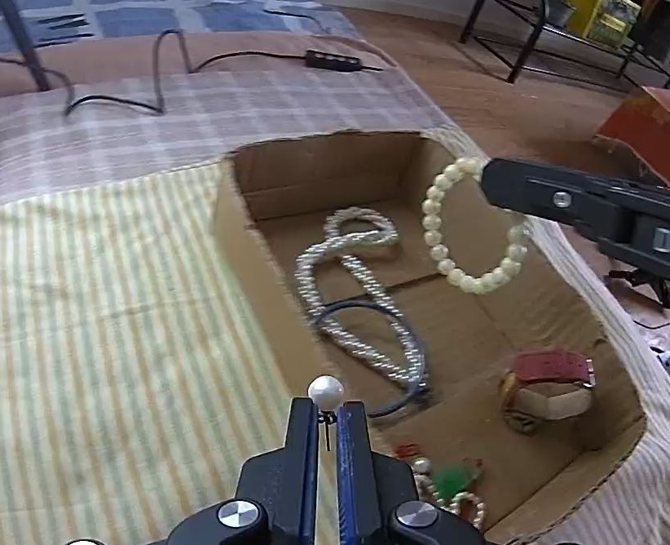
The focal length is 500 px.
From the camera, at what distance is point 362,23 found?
65.92 inches

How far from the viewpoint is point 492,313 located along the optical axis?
340 millimetres

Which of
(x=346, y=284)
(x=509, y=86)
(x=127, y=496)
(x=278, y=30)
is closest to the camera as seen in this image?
(x=127, y=496)

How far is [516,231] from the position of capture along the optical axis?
217mm

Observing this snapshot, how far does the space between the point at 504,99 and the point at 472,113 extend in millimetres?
277

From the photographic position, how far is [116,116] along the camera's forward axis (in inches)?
15.12

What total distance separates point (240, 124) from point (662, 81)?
3089mm

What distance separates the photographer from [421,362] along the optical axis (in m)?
0.28

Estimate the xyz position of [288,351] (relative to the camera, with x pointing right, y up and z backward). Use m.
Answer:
(-0.024, -0.040, -0.251)

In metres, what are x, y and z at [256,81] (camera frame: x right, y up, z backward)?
(-0.078, 0.193, -0.478)

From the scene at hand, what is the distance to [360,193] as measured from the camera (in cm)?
36.9

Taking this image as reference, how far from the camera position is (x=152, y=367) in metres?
0.25

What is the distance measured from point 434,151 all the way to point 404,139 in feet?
0.08

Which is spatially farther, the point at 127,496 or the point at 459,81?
the point at 459,81

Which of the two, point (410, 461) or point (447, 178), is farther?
point (410, 461)

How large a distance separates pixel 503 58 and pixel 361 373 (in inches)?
72.48

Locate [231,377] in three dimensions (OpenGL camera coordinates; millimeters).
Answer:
(-54, -55, -258)

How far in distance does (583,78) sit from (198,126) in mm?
2349

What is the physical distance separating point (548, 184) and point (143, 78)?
410mm

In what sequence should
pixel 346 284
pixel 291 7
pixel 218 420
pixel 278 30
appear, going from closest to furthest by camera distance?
pixel 218 420 < pixel 346 284 < pixel 278 30 < pixel 291 7

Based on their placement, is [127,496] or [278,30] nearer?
[127,496]

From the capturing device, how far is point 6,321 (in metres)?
0.24

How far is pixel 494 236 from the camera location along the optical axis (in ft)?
1.10
